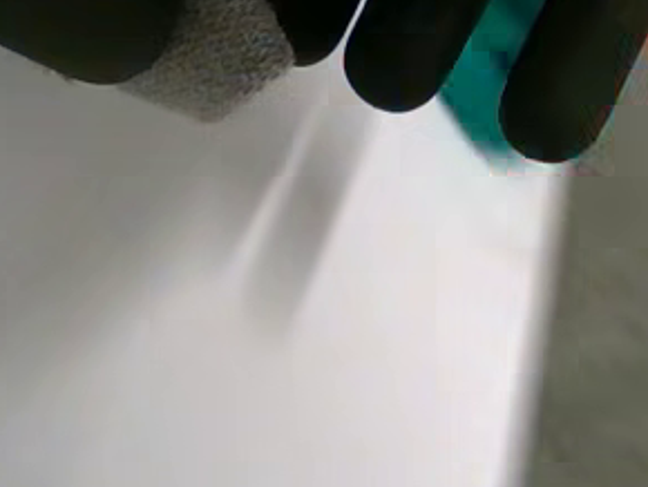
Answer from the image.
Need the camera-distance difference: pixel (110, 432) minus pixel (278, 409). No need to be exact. -28mm
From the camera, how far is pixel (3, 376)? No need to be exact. 136mm
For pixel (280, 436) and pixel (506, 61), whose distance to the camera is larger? Pixel (506, 61)
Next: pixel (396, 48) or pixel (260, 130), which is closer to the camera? Pixel (396, 48)
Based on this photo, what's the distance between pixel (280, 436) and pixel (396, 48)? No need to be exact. 83mm
